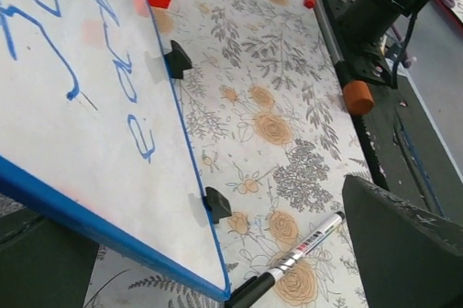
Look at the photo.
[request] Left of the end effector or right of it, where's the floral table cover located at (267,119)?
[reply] right
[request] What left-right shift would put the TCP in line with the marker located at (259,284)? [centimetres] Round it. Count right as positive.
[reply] +2
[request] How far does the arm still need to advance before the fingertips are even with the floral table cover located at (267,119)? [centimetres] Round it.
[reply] 18
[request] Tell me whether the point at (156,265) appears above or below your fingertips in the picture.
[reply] below
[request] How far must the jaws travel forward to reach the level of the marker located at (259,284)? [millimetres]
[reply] 12
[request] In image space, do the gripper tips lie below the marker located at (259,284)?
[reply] no
